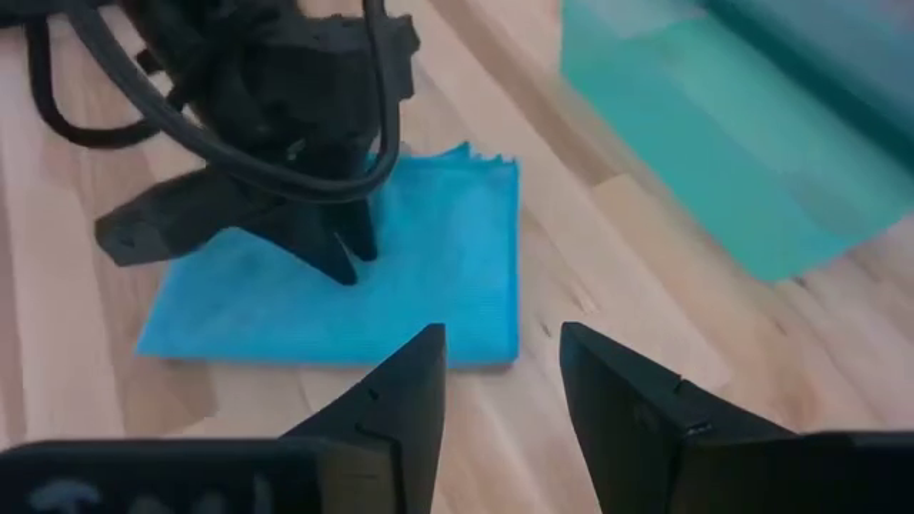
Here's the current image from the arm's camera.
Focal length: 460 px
1. left/right distance from the fingertips to the blue cloth at <249, 307>
A: left: 13 cm B: right: 13 cm
A: left: 13 cm
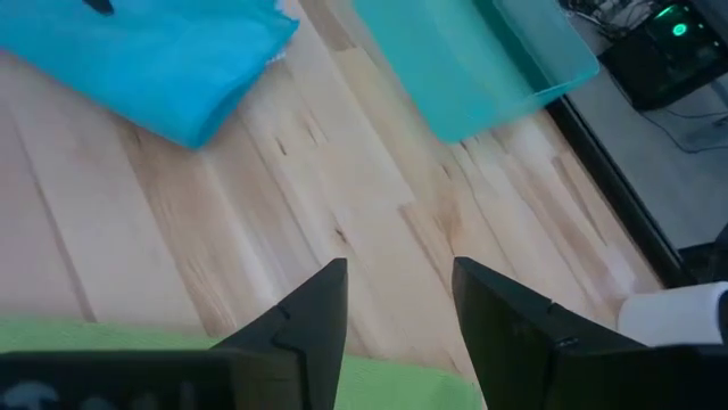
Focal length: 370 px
2. left/right distance from the fingertips to the sky-blue microfiber towel at <165, 58>
A: right: 14 cm B: left: 14 cm
B: left: 14 cm
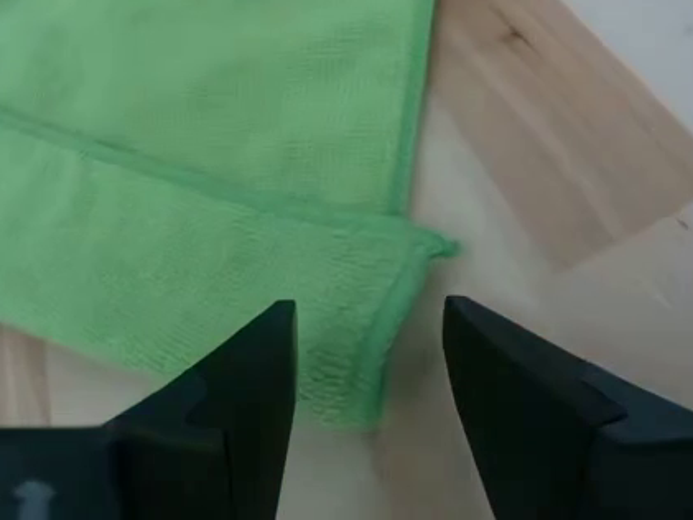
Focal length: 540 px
3. left/right distance from the fingertips to the lime-green towel at <117, 168>
A: left: 8 cm B: right: 8 cm
A: left: 8 cm
